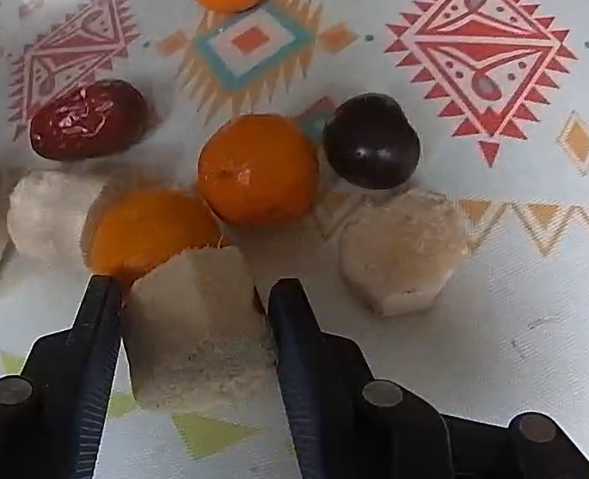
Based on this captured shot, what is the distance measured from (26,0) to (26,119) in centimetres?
12.0

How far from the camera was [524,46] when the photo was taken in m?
0.174

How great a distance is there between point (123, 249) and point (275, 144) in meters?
0.046

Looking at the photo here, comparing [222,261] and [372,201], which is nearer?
[222,261]

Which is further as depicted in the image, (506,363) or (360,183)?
(360,183)

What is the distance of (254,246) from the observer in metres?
0.154

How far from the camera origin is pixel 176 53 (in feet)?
0.677

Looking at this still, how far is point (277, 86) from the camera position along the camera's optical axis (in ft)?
0.608

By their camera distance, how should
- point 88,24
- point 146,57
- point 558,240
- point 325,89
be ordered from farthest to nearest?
point 88,24 > point 146,57 > point 325,89 > point 558,240

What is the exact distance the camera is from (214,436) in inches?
5.01

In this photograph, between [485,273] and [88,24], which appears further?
[88,24]

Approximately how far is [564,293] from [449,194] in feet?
0.148

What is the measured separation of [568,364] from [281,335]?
0.249 feet

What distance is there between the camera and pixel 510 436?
0.254ft

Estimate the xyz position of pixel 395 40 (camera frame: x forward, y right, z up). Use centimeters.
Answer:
(18.7, 4.0, 7.3)

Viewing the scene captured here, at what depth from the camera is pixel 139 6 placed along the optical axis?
23.1cm

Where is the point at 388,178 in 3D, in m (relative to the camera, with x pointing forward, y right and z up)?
(0.143, 0.026, 0.016)

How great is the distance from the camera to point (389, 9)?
0.196m

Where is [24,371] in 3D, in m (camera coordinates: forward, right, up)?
(0.083, -0.046, -0.025)

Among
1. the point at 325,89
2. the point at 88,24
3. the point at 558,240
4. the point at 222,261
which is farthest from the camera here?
the point at 88,24

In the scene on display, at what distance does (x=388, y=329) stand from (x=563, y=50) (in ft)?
0.403

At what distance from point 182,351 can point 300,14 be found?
0.155 meters

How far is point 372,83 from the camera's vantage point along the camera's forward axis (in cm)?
17.8
